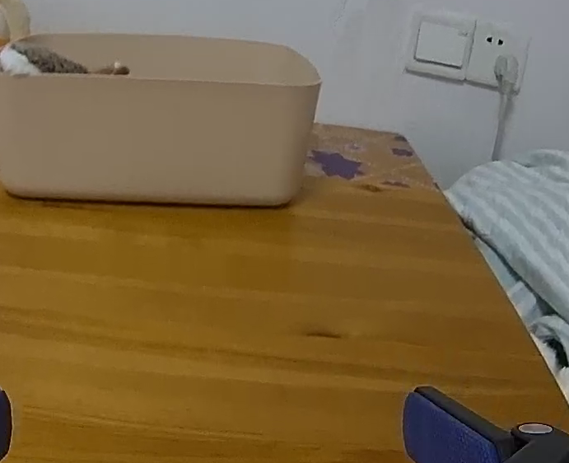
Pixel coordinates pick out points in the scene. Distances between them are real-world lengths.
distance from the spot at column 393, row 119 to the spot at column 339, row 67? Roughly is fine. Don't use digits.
one hundred four millimetres
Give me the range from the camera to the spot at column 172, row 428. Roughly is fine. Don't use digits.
three hundred seven millimetres
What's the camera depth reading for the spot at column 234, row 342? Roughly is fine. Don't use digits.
three hundred eighty-three millimetres
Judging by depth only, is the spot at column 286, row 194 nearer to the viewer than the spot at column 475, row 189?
yes
